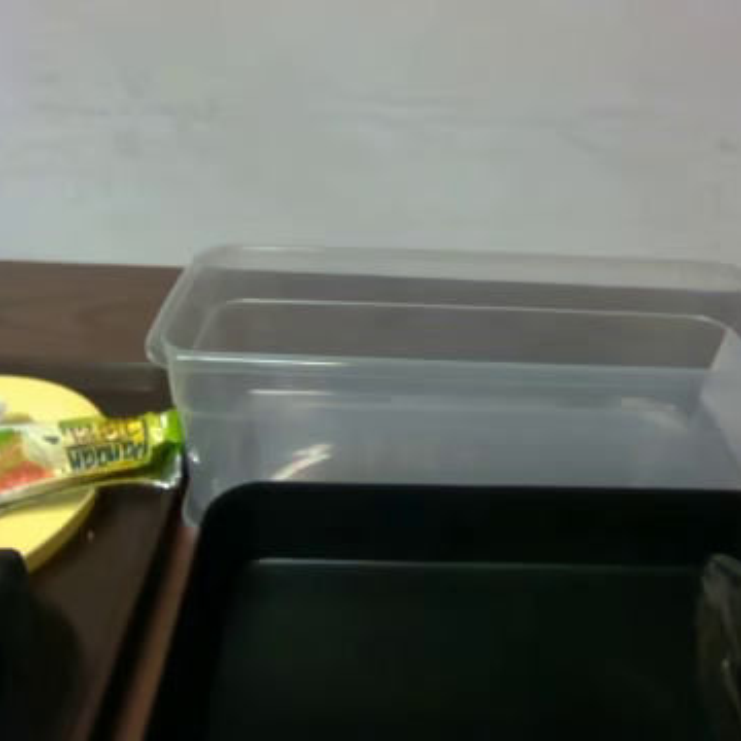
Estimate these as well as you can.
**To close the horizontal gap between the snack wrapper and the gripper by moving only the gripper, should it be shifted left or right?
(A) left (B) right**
(A)

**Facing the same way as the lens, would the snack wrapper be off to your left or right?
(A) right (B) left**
(B)

